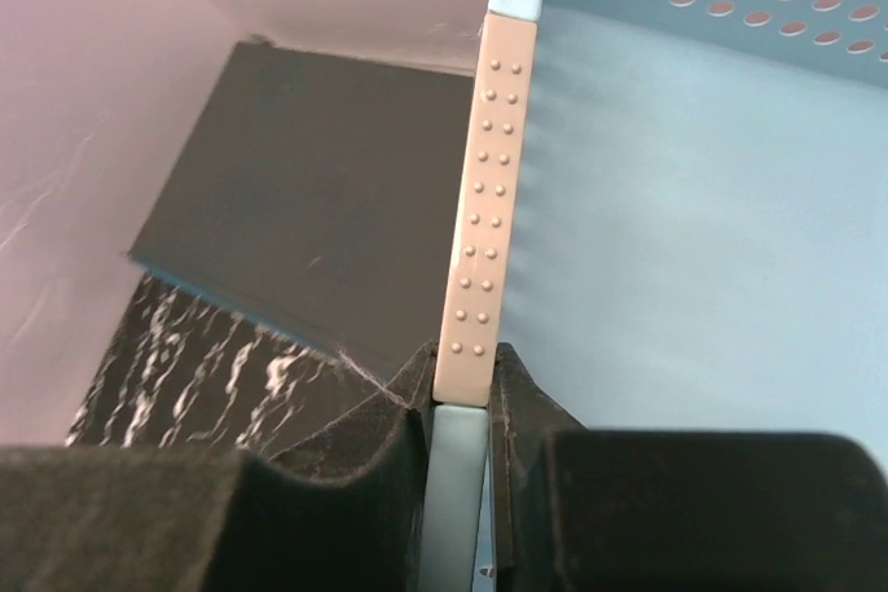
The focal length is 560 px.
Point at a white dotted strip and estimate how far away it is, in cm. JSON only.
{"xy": [502, 77], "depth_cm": 11.8}
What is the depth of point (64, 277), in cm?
61.7
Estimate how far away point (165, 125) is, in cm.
67.0
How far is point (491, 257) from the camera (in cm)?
11.4
